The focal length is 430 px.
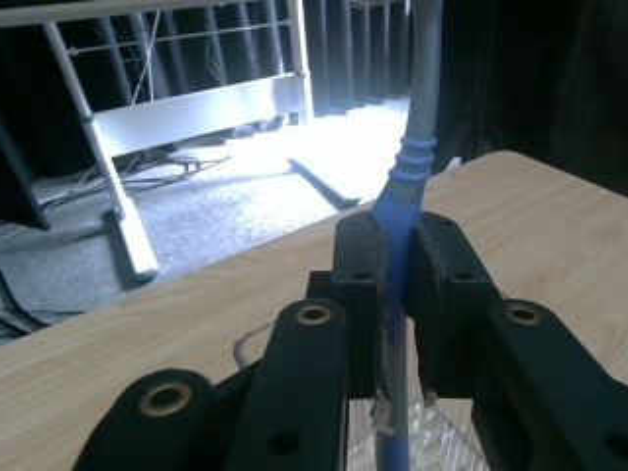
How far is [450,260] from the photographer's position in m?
0.083

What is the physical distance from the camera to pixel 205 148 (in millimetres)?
2013

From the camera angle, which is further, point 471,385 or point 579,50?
point 579,50

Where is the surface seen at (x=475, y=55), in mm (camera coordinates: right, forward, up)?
(516, 1307, 572)

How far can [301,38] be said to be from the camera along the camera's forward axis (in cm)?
151.8

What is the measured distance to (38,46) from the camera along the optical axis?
159.4cm

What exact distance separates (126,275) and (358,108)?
5.078ft

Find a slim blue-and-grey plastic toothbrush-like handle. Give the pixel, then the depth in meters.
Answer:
(409, 181), 0.095 meters

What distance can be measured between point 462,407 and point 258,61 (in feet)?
5.778

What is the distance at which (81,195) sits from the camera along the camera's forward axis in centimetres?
173.6

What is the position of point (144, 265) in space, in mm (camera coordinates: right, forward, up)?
(-496, 1299, -90)

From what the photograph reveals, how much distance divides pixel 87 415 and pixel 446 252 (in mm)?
277

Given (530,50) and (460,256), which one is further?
(530,50)

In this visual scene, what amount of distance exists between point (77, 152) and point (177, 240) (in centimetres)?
73.4

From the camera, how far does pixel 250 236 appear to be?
143.3 cm

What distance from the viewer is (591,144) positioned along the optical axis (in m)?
1.234

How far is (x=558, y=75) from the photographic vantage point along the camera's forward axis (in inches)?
49.51

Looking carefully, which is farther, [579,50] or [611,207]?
[579,50]
